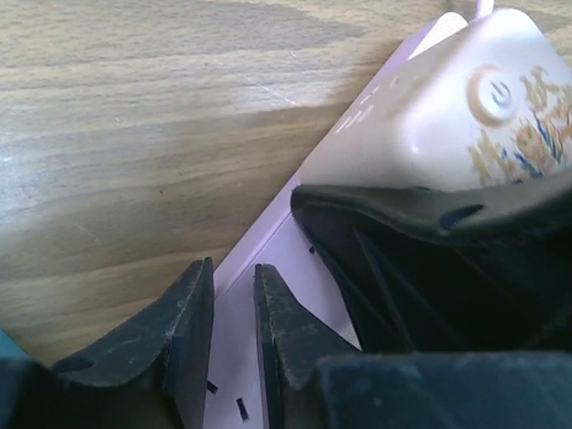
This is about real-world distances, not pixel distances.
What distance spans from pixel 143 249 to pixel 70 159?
3.8 cm

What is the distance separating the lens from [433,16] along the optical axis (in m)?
0.221

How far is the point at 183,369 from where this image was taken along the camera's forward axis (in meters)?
0.084

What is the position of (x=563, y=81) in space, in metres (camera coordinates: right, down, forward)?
(0.069, -0.033, 0.124)

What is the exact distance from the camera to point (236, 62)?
0.178 m

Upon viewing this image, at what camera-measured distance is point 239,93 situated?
17.8 centimetres

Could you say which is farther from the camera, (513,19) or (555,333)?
(513,19)

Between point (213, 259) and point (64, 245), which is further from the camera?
point (213, 259)

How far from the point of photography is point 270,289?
119mm

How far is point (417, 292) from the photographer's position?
4.22 inches

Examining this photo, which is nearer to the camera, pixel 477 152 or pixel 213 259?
pixel 477 152

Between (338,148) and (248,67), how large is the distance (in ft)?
0.187

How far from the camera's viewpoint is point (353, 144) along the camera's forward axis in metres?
0.137

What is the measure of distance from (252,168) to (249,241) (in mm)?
30

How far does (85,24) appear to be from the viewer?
0.154 m

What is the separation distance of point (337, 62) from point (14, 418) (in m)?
0.187

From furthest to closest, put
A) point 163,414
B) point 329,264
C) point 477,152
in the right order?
point 329,264, point 477,152, point 163,414

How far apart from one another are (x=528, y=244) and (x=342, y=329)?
94 mm

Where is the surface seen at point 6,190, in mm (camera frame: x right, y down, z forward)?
(-86, -7, 143)

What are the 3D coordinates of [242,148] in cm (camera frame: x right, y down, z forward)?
(-1.6, -2.4, 17.8)

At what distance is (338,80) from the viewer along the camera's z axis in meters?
0.198

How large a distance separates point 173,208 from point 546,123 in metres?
0.114

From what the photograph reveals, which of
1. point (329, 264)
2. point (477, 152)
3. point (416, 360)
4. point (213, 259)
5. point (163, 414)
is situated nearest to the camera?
point (416, 360)
